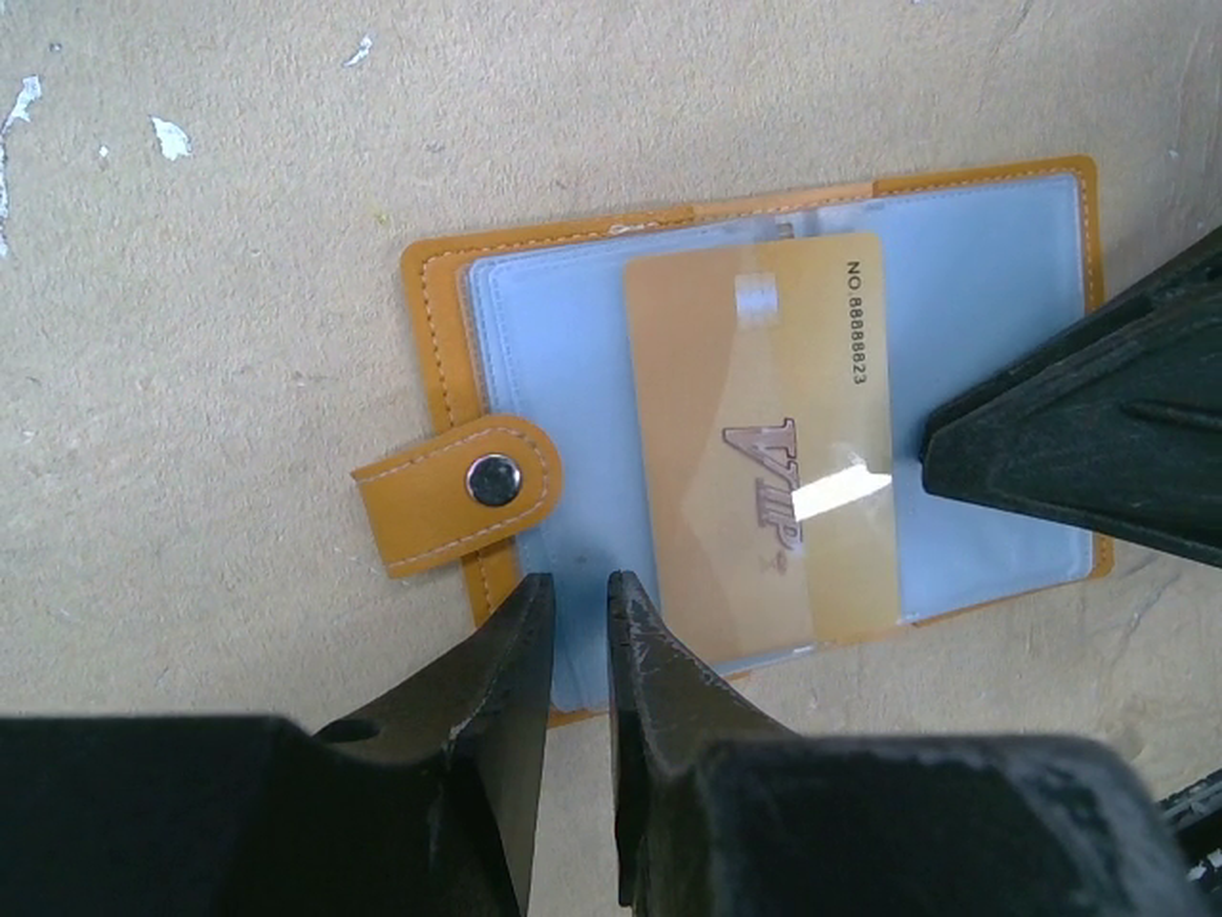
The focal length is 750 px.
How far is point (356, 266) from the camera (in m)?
0.14
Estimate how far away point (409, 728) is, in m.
0.07
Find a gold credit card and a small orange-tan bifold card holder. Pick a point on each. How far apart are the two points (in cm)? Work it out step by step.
Gold credit card: at (757, 339), depth ≈ 14.8 cm
Small orange-tan bifold card holder: at (684, 396), depth ≈ 14.7 cm
Difference in the image plane ≈ 1.9 cm
Depth difference = 14.8 − 14.7 = 0.1 cm
Distance = √(difference in the image plane² + depth difference²) = √(1.9² + 0.1²) = 1.9 cm
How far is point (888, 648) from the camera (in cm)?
18.2
